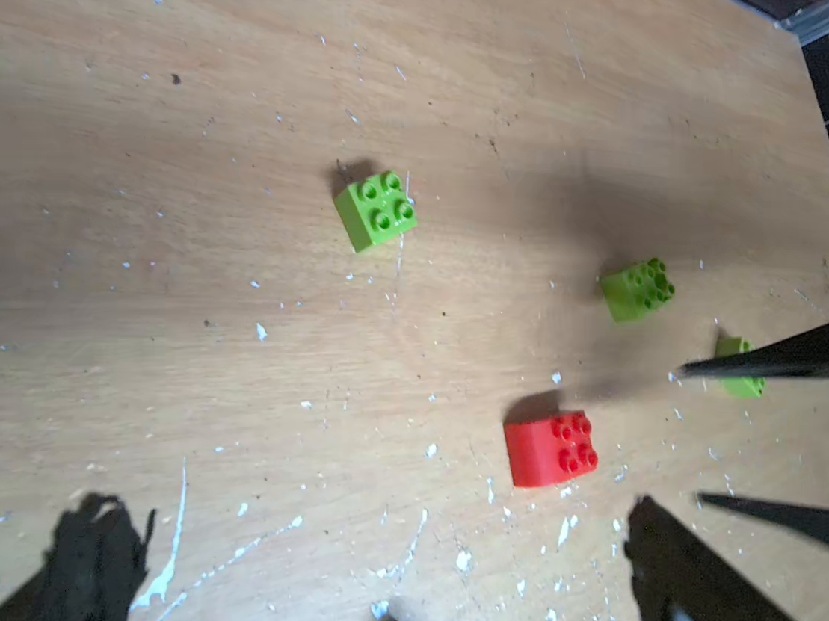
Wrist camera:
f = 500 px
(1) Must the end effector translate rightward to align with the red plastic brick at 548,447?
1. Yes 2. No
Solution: 1
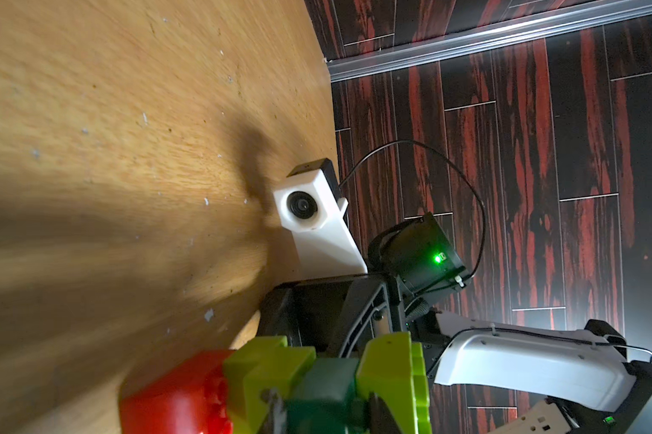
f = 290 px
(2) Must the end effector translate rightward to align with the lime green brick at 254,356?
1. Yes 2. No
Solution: 2
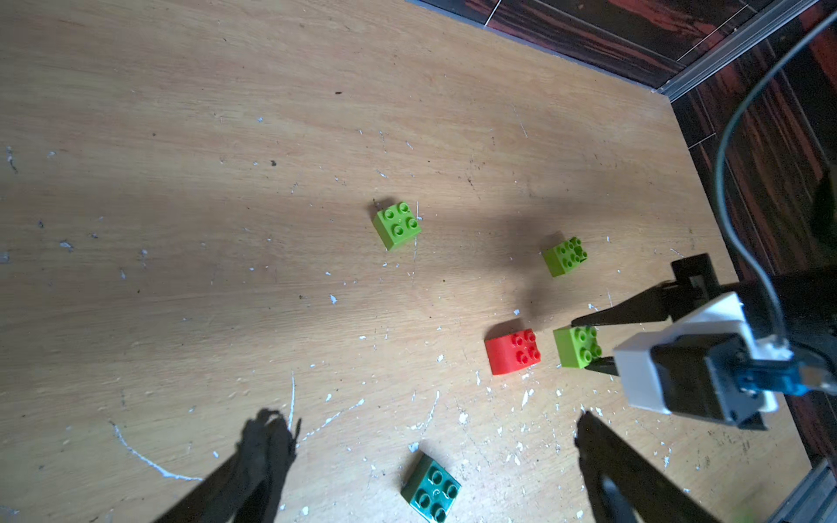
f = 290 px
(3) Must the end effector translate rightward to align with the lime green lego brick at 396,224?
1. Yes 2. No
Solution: 2
